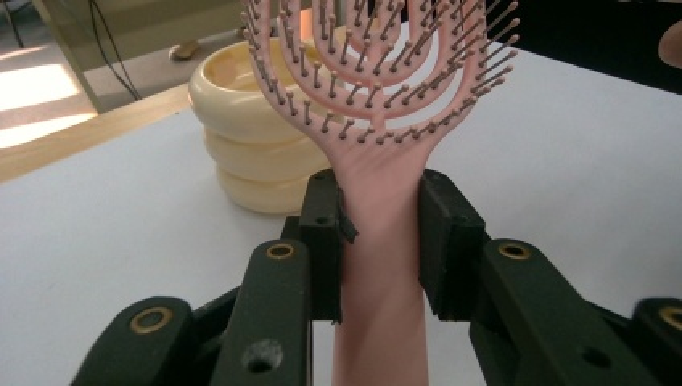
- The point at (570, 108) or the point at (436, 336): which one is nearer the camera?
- The point at (436, 336)
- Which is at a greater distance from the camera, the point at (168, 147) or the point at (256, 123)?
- The point at (168, 147)
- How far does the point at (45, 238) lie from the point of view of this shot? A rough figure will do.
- Roughly 0.26 m
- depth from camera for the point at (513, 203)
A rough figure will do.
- Roughly 0.27 m
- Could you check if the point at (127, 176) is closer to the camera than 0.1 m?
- No
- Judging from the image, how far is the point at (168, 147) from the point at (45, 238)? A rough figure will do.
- Roughly 0.12 m
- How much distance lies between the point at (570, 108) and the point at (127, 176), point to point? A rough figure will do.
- Roughly 0.43 m
